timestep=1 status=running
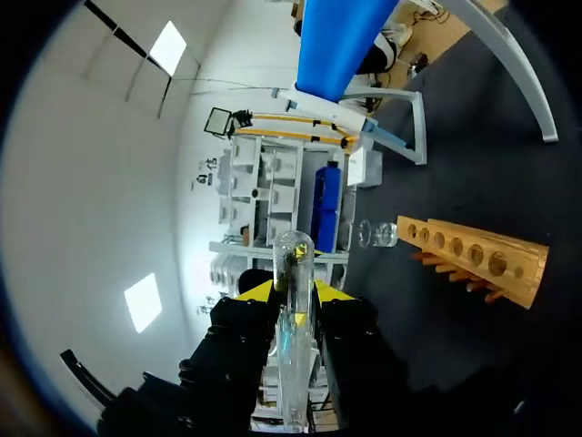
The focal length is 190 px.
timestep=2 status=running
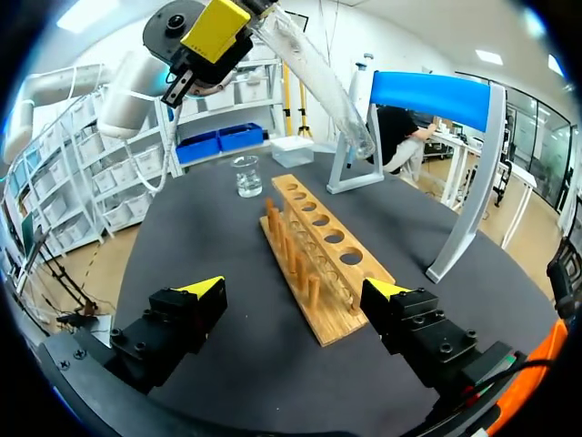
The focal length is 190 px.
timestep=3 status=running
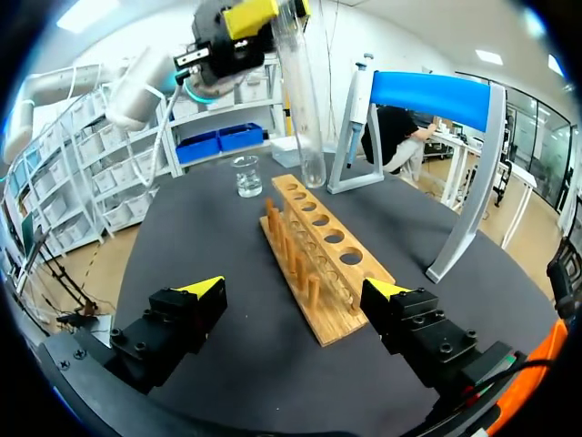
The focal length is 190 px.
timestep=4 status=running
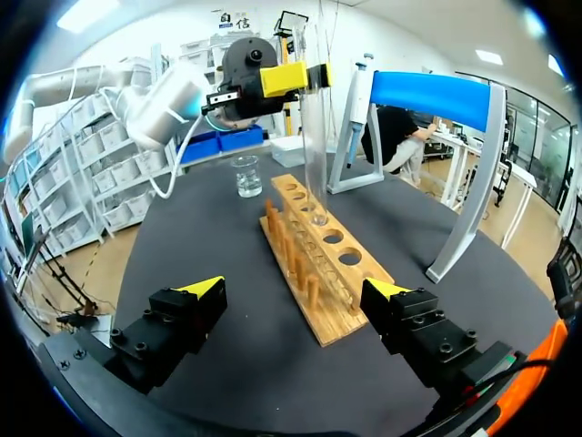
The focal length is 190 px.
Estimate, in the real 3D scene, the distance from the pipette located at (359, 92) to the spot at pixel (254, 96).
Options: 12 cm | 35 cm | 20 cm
20 cm
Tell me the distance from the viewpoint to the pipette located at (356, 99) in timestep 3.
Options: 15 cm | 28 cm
28 cm
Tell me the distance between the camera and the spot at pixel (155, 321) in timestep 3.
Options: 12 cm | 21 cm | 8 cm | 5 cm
5 cm
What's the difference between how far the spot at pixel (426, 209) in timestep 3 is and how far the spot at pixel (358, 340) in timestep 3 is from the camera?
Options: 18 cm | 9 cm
18 cm
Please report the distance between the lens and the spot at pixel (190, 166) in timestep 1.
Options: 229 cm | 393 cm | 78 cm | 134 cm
229 cm
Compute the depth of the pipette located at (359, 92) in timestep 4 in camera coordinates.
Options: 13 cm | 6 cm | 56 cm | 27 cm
27 cm
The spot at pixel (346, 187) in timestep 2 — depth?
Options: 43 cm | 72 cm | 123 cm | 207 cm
43 cm
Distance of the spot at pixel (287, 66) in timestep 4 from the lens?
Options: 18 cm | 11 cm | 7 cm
11 cm
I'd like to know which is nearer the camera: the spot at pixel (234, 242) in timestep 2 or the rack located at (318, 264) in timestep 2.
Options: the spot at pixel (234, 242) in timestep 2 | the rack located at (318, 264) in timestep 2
the rack located at (318, 264) in timestep 2
